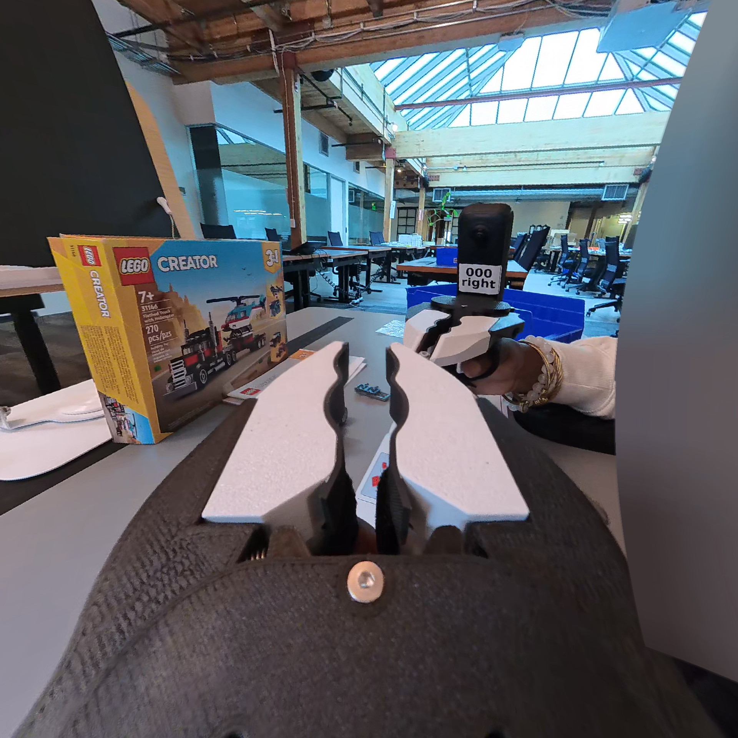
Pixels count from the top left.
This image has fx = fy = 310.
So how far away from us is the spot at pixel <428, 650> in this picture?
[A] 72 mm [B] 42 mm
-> B
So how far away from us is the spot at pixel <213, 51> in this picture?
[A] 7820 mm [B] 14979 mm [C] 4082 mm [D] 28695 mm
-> C
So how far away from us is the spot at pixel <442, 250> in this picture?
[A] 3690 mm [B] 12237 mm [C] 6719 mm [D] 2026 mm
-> D
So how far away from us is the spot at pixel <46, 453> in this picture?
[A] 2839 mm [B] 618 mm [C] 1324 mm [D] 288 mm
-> D
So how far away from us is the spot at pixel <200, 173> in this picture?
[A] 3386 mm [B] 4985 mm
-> B
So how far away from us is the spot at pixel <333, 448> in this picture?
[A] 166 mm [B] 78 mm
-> B
